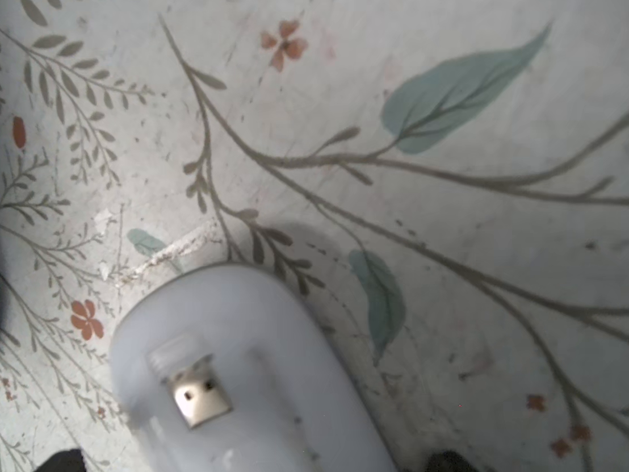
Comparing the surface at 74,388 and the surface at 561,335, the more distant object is the surface at 74,388.
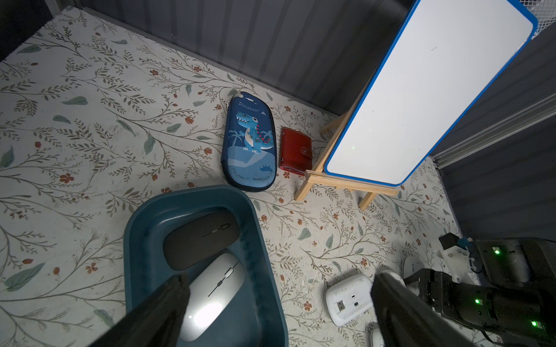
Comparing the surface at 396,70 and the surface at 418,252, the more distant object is the surface at 418,252.
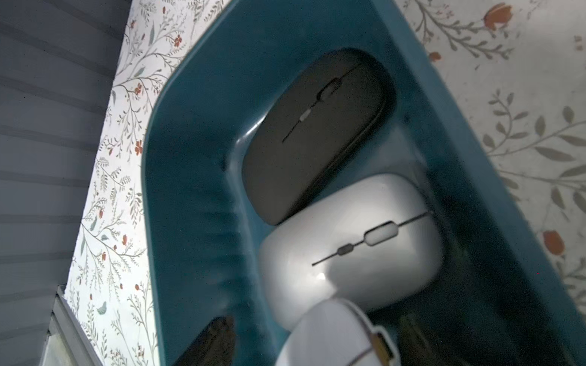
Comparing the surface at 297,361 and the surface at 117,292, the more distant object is the surface at 117,292.
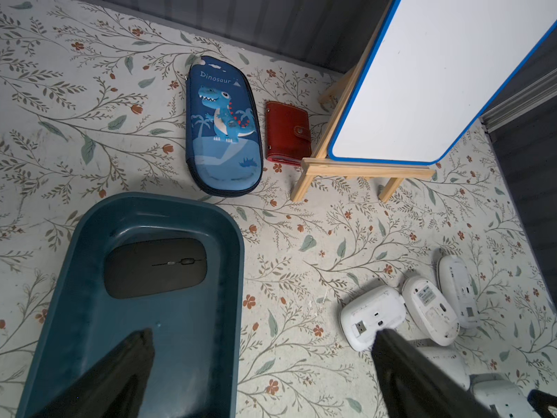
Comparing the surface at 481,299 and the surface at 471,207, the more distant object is the surface at 471,207.
